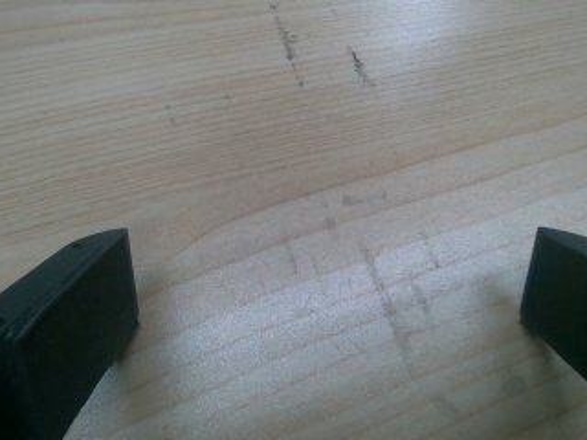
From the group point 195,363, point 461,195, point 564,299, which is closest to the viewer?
point 564,299

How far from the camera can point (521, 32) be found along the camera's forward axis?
14.1 centimetres

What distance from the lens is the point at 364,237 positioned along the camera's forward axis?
4.21 inches

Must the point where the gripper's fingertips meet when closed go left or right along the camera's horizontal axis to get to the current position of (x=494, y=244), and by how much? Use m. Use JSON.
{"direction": "right", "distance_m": 0.046}

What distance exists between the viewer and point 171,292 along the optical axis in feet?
0.33

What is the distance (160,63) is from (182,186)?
0.164ft

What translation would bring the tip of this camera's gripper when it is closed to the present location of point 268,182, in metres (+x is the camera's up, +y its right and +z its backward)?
(0.018, -0.015, 0.000)

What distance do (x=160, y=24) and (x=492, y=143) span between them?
0.393 feet

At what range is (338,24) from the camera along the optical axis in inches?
5.61

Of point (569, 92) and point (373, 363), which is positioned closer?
point (373, 363)

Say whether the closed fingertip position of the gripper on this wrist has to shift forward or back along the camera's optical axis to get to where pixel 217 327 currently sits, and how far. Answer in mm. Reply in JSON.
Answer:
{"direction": "back", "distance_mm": 17}

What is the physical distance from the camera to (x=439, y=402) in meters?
0.09

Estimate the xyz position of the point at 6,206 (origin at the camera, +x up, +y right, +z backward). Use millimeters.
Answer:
(4, -81, -110)

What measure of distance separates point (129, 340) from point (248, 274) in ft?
0.11

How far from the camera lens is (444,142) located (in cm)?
12.1

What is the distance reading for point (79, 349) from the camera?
0.07 m

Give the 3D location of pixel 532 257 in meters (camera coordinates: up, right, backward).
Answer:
(-0.008, 0.048, -0.080)

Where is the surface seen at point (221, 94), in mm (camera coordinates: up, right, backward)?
(41, -24, -128)

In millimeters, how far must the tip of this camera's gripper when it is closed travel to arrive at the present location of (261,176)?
26

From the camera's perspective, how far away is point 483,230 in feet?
0.35

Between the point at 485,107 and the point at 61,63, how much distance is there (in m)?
0.14

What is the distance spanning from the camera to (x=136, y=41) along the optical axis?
0.14 meters

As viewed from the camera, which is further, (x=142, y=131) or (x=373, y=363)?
(x=142, y=131)

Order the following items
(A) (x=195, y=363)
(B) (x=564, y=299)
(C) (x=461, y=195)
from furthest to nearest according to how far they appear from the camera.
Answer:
(C) (x=461, y=195)
(A) (x=195, y=363)
(B) (x=564, y=299)

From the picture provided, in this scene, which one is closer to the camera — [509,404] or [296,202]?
[509,404]

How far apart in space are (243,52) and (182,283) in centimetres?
8.3

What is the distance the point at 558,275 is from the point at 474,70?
86 mm
